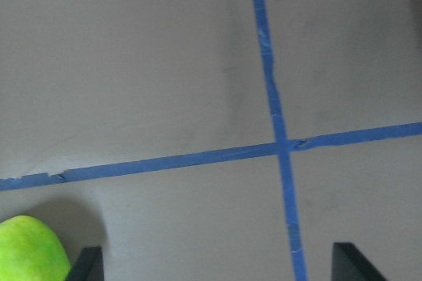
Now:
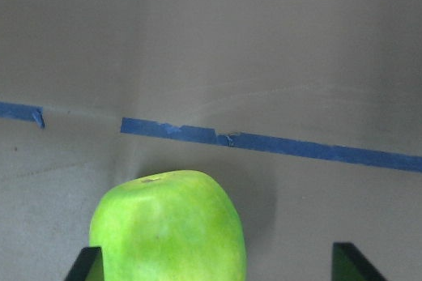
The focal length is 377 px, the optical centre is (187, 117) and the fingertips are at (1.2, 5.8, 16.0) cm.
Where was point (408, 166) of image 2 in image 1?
[201, 161]
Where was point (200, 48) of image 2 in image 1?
[21, 113]
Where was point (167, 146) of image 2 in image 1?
[13, 196]
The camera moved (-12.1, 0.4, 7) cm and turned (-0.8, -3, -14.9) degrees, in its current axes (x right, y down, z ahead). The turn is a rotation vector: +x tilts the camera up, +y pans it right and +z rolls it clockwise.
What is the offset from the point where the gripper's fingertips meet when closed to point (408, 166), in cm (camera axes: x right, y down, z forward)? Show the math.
Same point in image 1: (201, 161)
Lens distortion: small
Corrected for the turn = (201, 161) rotated by (0.8, 3, 14.9) degrees = (209, 161)
Disparity in x = 209 - 408 = -199 px
Pixels from centre = 209 - 187 = 22 px
Depth = (focal length * move right - pixels from centre * move ahead) / disparity = (377 * (-12.1) - 22 * 7) / (-199) = (-4561.7 - 154) / (-199) = -4715.7 / (-199) = 23.7 cm
Right of the camera = (x - centre x) * depth / focal length = (408 - 187) * 23.7 / 377 = 13.9 cm
Down from the camera = (y - centre y) * depth / focal length = (166 - 117) * 23.7 / 377 = 3.1 cm
Offset = (right, down, depth) - fingertips = (13.9, 3.1, 23.7) - (1.2, 5.8, 16.0) = (12.7, -2.7, 7.7) cm
If I closed now, would that point be between the fingertips? no
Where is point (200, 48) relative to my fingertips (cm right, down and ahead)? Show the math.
Same point in image 1: (21, 113)
Lens distortion: small
Corrected for the turn = (21, 113) rotated by (0.8, 3, 14.9) degrees = (51, 69)
Disparity in x = 51 - 200 = -149 px
Pixels from centre = 51 - 187 = -136 px
Depth = (focal length * move right - pixels from centre * move ahead) / disparity = (377 * (-12.1) - (-136) * 7) / (-149) = (-4561.7 - (-952)) / (-149) = -3609.7 / (-149) = 24.2 cm
Right of the camera = (x - centre x) * depth / focal length = (200 - 187) * 24.2 / 377 = 0.8 cm
Down from the camera = (y - centre y) * depth / focal length = (48 - 117) * 24.2 / 377 = -4.4 cm
Offset = (right, down, depth) - fingertips = (0.8, -4.4, 24.2) - (1.2, 5.8, 16.0) = (-0.4, -10.2, 8.2) cm
If I closed now, would that point be between the fingertips? no
